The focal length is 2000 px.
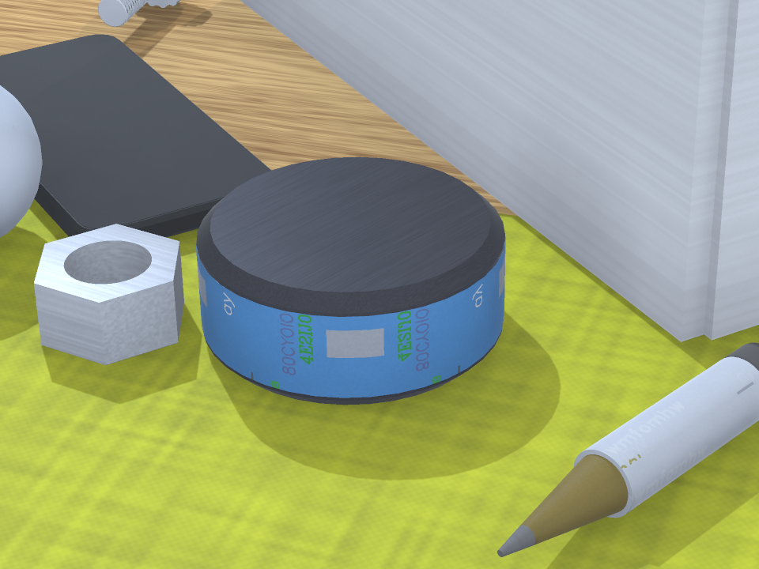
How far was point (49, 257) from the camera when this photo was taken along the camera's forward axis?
22.14 inches

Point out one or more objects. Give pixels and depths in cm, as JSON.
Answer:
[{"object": "phone", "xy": [121, 140], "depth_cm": 64.8}, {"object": "can", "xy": [352, 280], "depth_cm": 52.0}]

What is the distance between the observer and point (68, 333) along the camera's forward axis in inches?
21.74

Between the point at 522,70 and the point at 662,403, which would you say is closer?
the point at 662,403

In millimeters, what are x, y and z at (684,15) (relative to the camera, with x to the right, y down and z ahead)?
(78, -69, 511)

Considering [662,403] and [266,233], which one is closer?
[662,403]

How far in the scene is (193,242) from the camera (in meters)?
0.610

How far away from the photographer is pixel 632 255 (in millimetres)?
563

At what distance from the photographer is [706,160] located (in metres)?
0.526

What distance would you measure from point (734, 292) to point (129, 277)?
17.2cm

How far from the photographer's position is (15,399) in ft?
1.763

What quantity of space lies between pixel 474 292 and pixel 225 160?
0.136 metres

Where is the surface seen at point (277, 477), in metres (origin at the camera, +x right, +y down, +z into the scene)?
(-0.026, 0.049, 0.505)

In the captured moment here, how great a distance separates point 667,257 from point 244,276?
11.7 centimetres

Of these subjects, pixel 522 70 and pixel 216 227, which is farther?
pixel 522 70

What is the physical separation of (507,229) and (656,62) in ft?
0.334

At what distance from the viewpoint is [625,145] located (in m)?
0.551

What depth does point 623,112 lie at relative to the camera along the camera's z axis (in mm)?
548
